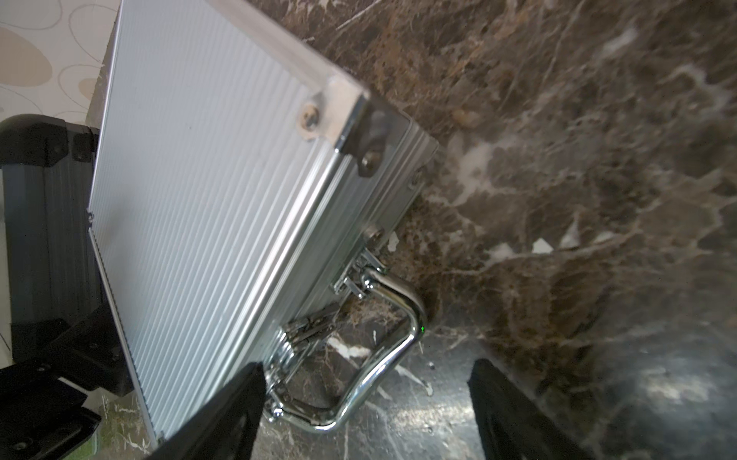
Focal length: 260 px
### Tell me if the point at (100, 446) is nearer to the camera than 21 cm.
No.

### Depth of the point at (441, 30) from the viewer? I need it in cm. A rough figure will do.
~11 cm.

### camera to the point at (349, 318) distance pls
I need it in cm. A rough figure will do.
~15 cm.

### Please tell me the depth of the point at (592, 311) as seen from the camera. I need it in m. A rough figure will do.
~0.09 m.

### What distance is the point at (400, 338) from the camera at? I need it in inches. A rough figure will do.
~5 in.

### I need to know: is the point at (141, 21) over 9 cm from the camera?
Yes.

